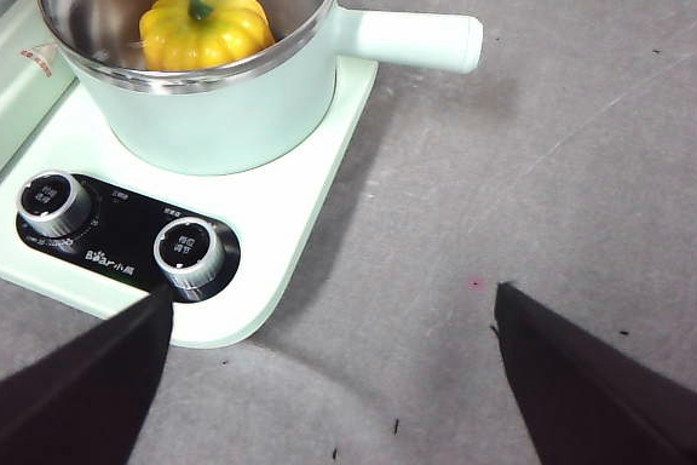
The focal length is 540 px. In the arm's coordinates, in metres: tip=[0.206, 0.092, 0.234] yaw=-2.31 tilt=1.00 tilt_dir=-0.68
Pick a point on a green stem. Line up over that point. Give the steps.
Green stem: pixel (200, 7)
Going straight down, the gripper lands at: (364, 457)
Gap right in the image ≈ -0.087 m
Gap up in the image ≈ 0.220 m
Image right, in the arm's axes = (cos(yaw), sin(yaw)) = (cos(-2.31), sin(-2.31)) = (-0.674, -0.739)
Image up, in the arm's axes = (-sin(yaw), cos(yaw)) = (0.739, -0.674)
Move = gap right · image right + gap up · image up = -0.087 · (-0.674, -0.739) + 0.220 · (0.739, -0.674) = (0.221, -0.084) m
Target = tip + move = (0.206, 0.092) + (0.221, -0.084) = (0.427, 0.008) m
Length of the move = √(0.221² + (-0.084)²) = 0.236 m
Lined up to begin with (within 0.02 m)? 0.236 ≥ 0.02, so no
